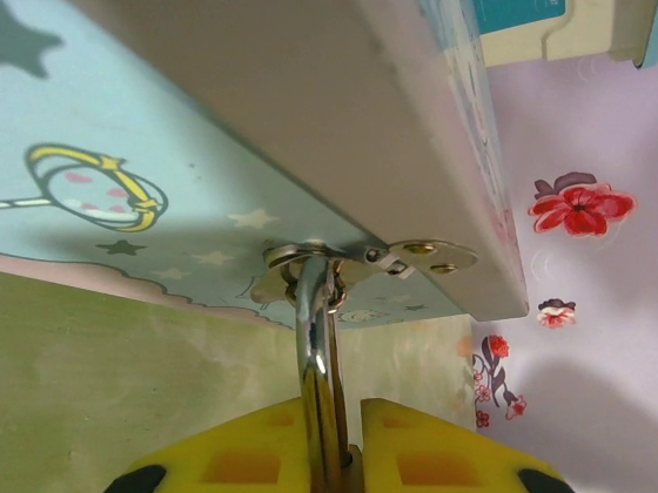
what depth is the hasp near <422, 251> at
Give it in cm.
7.1 cm
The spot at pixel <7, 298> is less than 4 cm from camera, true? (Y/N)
N
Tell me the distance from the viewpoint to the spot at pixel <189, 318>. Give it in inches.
5.1 in
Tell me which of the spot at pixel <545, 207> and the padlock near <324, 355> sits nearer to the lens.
The padlock near <324, 355>
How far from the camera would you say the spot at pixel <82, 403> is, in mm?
99 mm
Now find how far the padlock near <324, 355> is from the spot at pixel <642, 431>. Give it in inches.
23.8 in
